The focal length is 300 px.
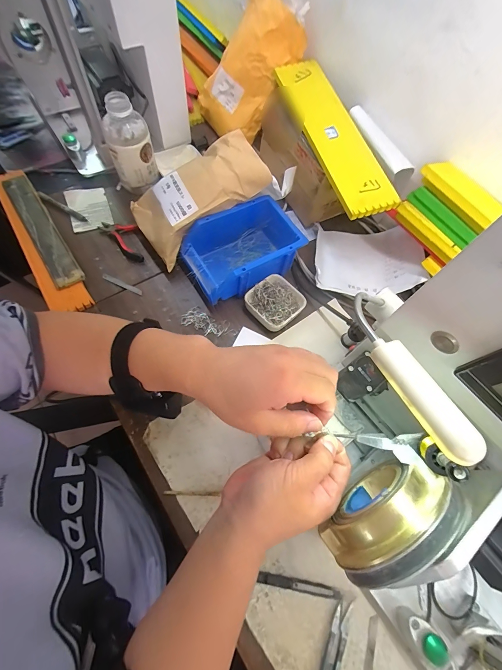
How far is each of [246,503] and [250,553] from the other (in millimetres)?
36

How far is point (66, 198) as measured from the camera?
0.57 m

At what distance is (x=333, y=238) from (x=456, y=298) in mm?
401

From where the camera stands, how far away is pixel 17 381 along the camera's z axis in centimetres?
30.4

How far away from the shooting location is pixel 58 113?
624mm

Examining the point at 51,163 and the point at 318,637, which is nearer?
the point at 318,637

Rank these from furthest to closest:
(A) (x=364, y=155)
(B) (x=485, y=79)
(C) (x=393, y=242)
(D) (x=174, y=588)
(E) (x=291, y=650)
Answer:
(C) (x=393, y=242) > (A) (x=364, y=155) > (B) (x=485, y=79) > (E) (x=291, y=650) > (D) (x=174, y=588)

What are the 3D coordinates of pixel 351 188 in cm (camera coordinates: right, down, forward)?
(15.3, -22.2, 45.0)

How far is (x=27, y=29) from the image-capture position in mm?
569

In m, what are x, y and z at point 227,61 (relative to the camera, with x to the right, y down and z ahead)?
(-0.047, -0.548, 0.596)

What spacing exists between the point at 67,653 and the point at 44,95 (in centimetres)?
84.9

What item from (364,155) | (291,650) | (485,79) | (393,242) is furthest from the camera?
(393,242)

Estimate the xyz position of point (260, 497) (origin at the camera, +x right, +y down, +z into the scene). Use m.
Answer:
(0.008, 0.136, 0.249)

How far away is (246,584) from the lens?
247mm

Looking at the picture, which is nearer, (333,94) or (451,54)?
(451,54)

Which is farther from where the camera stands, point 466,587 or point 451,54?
point 451,54

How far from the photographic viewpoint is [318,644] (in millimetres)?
336

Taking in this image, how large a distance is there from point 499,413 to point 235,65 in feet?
2.37

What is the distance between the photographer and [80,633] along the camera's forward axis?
0.28 metres

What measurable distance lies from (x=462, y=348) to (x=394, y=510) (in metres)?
0.14

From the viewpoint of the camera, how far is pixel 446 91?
408 millimetres

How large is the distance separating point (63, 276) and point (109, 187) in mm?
236

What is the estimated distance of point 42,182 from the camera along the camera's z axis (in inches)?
23.26
